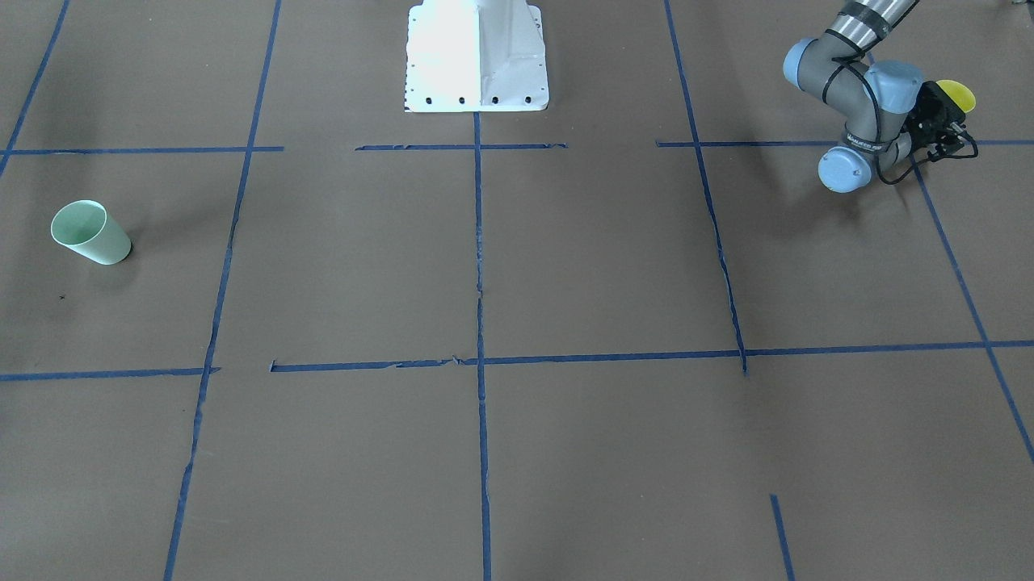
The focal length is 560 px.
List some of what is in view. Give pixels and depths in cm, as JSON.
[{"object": "white pedestal column", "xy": [464, 56], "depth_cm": 100.1}, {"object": "green cup", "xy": [86, 227], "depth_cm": 85.2}]
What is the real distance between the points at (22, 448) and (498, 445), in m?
0.645
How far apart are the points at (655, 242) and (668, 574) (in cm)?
49.6
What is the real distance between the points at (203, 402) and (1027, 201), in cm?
142.2
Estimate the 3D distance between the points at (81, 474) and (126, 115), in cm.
61.9
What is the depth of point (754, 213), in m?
0.965
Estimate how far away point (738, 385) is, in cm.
84.1
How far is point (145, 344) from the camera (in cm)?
82.0
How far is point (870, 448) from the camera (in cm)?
80.8
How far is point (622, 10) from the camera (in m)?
1.153
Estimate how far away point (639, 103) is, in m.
1.058
